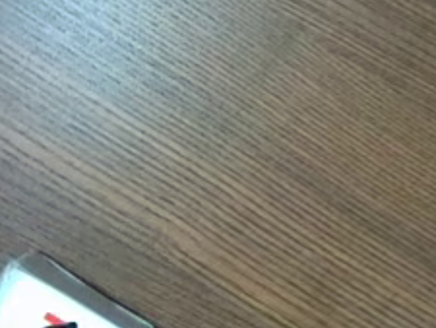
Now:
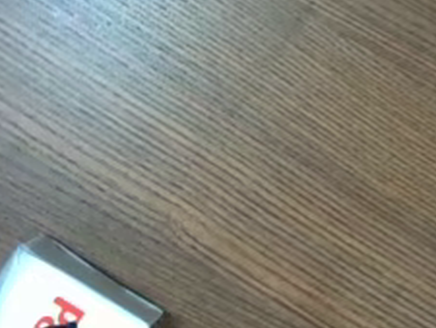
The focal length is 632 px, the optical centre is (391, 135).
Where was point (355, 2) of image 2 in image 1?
[345, 19]
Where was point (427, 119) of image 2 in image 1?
[416, 134]
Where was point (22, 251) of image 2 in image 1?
[12, 267]
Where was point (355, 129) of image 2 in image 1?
[345, 144]
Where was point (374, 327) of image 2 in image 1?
out of view
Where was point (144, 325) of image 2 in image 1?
out of view
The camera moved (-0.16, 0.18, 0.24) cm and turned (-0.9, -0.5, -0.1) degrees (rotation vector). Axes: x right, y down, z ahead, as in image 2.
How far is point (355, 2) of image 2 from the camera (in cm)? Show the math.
Match in image 1: (345, 19)
Lens distortion: small
Corrected for the turn = (345, 19) rotated by (0.9, 0.5, 0.1) degrees = (351, 9)
Shift in y = 9 − 2 = 7 px, too small to triangulate
Depth ≈ 24.2 cm
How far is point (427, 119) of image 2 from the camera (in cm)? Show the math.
Match in image 1: (416, 134)
Lens distortion: small
Corrected for the turn = (416, 134) rotated by (0.9, 0.5, 0.1) degrees = (422, 124)
Shift in x = 422 − 427 = -5 px, too small to triangulate
Depth ≈ 24.5 cm
